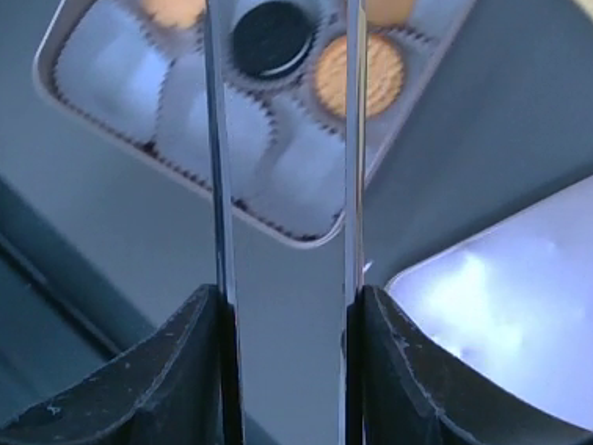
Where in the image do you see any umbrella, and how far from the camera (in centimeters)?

Not found

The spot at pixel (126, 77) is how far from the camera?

About 35.6 centimeters

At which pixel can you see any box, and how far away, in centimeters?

(71, 21), 33.7 centimeters

